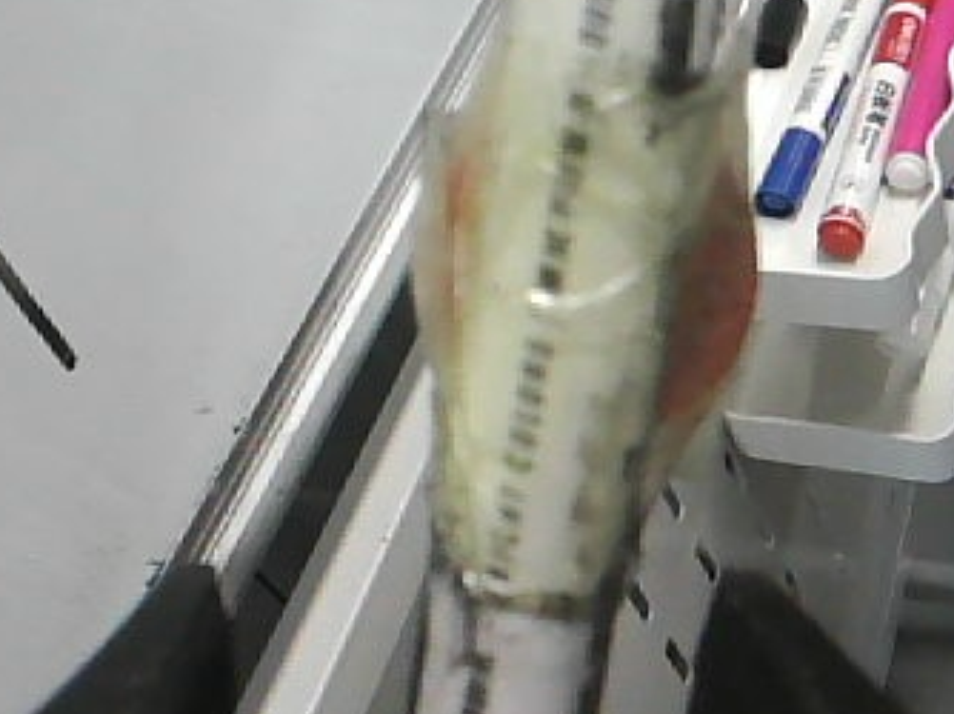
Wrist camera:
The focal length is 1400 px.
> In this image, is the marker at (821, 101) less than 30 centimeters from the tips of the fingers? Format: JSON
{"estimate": false}
